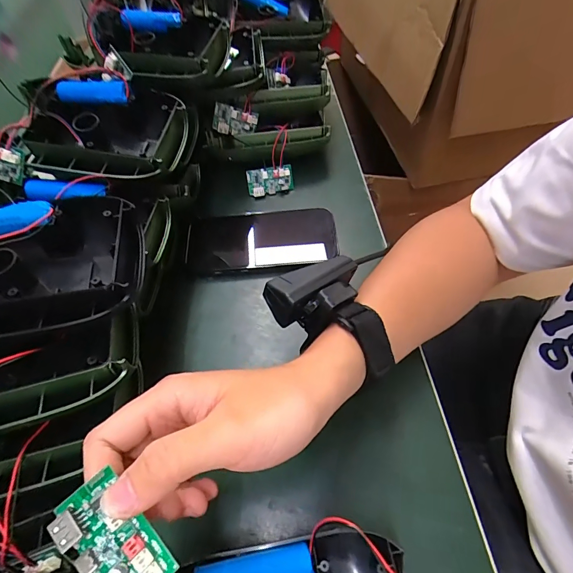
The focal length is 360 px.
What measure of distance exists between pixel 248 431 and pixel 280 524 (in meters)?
0.13

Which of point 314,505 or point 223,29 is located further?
point 223,29

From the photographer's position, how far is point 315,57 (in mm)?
493

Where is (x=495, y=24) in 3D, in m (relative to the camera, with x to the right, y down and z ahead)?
(0.276, -0.346, 0.481)

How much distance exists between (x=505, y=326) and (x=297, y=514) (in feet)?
1.20

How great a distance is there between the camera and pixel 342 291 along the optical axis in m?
0.26

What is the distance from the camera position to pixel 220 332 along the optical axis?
1.133ft

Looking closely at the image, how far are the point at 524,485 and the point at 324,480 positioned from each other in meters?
0.19

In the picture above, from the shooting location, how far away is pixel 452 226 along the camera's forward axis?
0.33 metres

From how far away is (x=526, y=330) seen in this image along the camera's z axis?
460mm

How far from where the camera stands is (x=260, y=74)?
0.40m

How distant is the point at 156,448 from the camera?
0.519 ft

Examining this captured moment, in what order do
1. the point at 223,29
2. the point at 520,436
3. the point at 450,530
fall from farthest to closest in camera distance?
the point at 223,29
the point at 520,436
the point at 450,530

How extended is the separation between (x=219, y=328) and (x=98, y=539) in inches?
7.92

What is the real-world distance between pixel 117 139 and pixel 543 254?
15.46 inches

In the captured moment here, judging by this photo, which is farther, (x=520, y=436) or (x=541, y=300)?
(x=541, y=300)

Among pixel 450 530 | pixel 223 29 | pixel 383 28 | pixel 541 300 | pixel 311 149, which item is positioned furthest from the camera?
pixel 383 28

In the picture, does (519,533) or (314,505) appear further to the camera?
(519,533)

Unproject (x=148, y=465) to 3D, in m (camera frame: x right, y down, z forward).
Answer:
(-0.058, 0.076, 0.154)

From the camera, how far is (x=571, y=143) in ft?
0.86

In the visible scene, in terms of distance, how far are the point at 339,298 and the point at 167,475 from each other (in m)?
0.15

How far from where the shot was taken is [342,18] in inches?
47.02

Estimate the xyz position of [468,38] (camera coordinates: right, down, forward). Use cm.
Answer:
(23.7, -32.4, 47.5)
